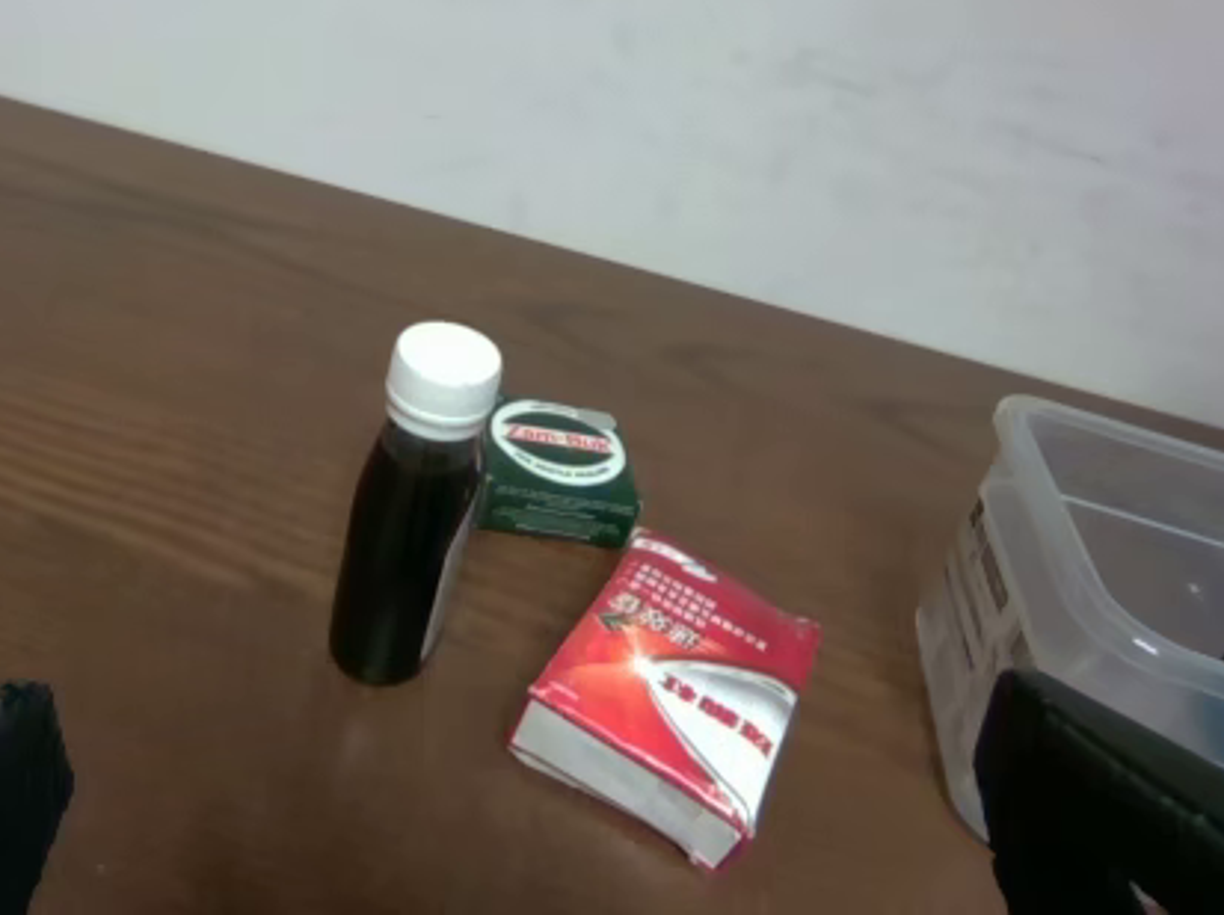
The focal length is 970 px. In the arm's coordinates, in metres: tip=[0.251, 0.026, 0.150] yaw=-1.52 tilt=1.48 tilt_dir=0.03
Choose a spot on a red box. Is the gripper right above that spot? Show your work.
Red box: at (671, 694)
Spot straight below the gripper: below the image
Error right in the image: about 0.083 m
Error up in the image: about 0.126 m
Image right, in the arm's axes = (cos(yaw), sin(yaw)) = (cos(-1.52), sin(-1.52)) = (0.051, -0.999)
Image up, in the arm's axes = (-sin(yaw), cos(yaw)) = (0.999, 0.051)
Move = error right * image right + error up * image up = 0.083 * (0.051, -0.999) + 0.126 * (0.999, 0.051) = (0.130, -0.076) m
Goal = tip + move = (0.251, 0.026) + (0.130, -0.076) = (0.381, -0.050) m
Length of the move = sqrt(0.130^2 + (-0.076)^2) = 0.151 m
Lined up (within 0.02 m)? 0.151 >= 0.02, so no
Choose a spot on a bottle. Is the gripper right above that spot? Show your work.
Bottle: at (395, 561)
Spot straight below the gripper: below the image
Error right in the image: about -0.003 m
Error up in the image: about 0.141 m
Image right, in the arm's axes = (cos(yaw), sin(yaw)) = (cos(-1.52), sin(-1.52)) = (0.051, -0.999)
Image up, in the arm's axes = (-sin(yaw), cos(yaw)) = (0.999, 0.051)
Move = error right * image right + error up * image up = -0.003 * (0.051, -0.999) + 0.141 * (0.999, 0.051) = (0.141, 0.010) m
Goal = tip + move = (0.251, 0.026) + (0.141, 0.010) = (0.392, 0.036) m
Length of the move = sqrt(0.141^2 + 0.010^2) = 0.141 m
Lined up (within 0.02 m)? 0.141 >= 0.02, so no
